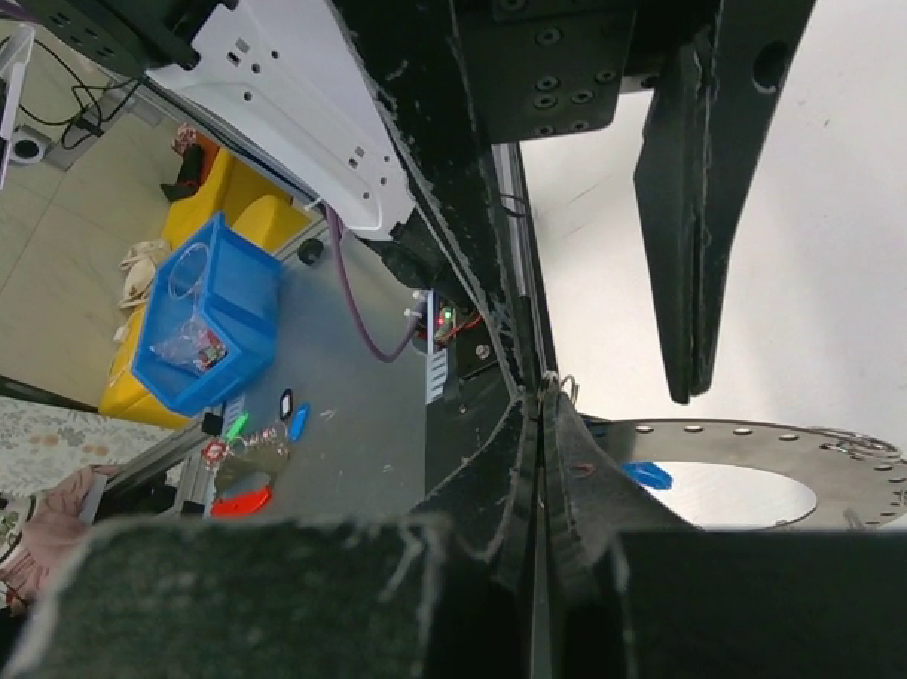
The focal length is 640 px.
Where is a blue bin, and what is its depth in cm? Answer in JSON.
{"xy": [220, 269], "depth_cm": 84.9}
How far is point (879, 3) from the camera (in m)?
0.520
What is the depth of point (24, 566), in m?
0.861
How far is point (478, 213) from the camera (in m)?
0.130
